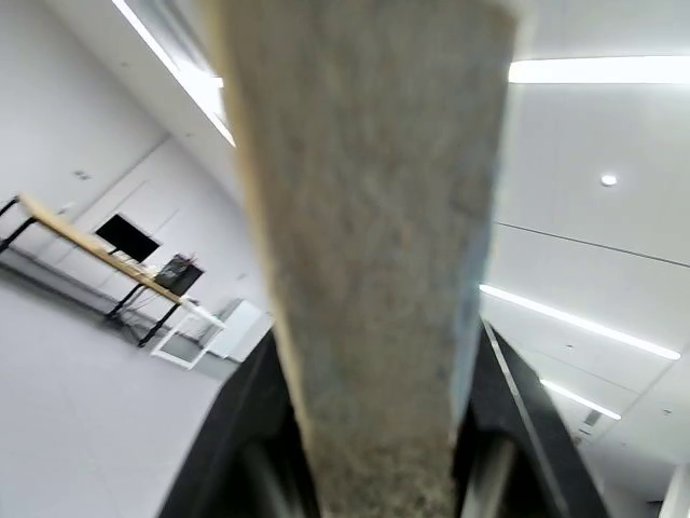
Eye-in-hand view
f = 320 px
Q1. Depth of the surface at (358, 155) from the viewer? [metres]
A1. approximately 0.043 meters

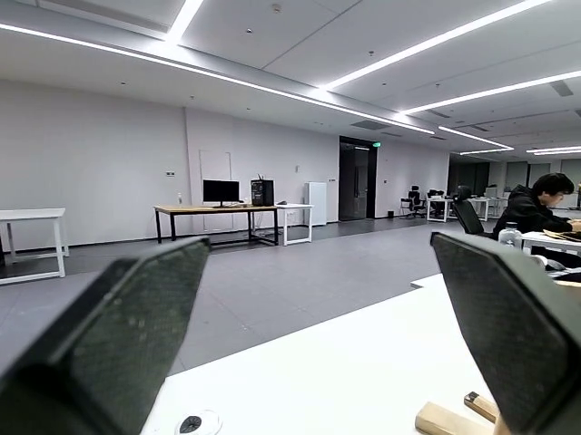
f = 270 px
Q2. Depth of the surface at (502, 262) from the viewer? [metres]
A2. approximately 0.062 meters

